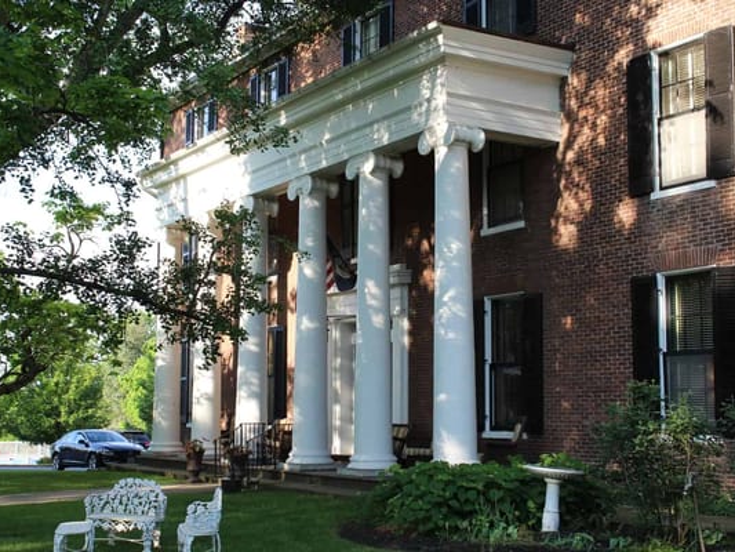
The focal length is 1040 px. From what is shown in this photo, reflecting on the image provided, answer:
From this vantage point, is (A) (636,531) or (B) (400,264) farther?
(B) (400,264)

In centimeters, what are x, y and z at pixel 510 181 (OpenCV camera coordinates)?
(246, -162, 1785)

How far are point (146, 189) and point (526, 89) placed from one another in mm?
13606

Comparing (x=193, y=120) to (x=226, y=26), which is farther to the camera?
(x=193, y=120)

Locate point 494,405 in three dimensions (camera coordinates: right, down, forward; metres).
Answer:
(2.16, 2.20, 17.73)

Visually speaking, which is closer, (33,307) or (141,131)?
(141,131)

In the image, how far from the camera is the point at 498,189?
59.4 feet

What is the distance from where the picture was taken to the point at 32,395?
57.8 metres

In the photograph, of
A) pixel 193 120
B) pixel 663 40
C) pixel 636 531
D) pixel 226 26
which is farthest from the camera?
pixel 193 120

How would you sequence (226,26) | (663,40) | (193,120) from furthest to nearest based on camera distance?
(193,120) > (226,26) > (663,40)

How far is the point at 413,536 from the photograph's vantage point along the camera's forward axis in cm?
1193

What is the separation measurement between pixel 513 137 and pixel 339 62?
21.4ft

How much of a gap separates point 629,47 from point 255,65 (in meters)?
11.0

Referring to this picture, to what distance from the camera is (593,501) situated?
40.3 feet

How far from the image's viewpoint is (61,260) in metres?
15.1

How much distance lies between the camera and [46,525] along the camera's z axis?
1434 cm

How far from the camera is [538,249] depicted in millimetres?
17154

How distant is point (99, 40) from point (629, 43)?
25.7ft

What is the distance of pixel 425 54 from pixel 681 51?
3.81 meters

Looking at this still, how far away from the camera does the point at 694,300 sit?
14664 millimetres

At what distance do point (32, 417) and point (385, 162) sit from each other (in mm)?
45781

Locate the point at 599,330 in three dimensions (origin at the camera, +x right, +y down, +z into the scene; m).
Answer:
(3.54, 0.83, 15.92)

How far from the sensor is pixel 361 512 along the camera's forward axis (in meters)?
13.2
